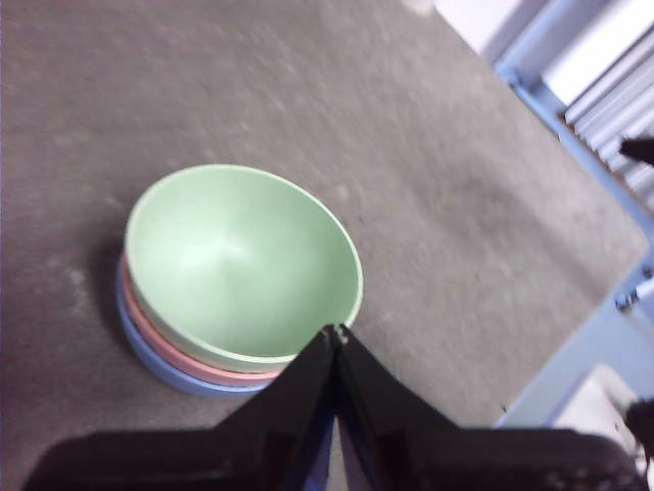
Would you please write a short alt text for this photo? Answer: A stack of green, pink and blue bowls sits on a grey-brown surface near a dark gripper.
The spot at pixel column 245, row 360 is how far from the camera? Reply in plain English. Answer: Seen from the camera, the spot at pixel column 245, row 360 lies at a depth of 25.7 cm.
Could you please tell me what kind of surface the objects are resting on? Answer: A flat, mottled grey-brown surface
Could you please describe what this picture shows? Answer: The picture shows a pale green bowl nested on top of a pink one and a blue one, with a dark gripper at the bottom edge and a light blue frame in the blurry background on the right.
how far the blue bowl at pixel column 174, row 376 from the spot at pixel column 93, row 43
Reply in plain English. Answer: Going straight from the blue bowl at pixel column 174, row 376 to the spot at pixel column 93, row 43 covers 40.6 cm.
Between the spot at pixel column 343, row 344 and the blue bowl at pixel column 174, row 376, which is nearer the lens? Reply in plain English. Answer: The nearer to the camera, of the blue bowl at pixel column 174, row 376 and the spot at pixel column 343, row 344, is the spot at pixel column 343, row 344.
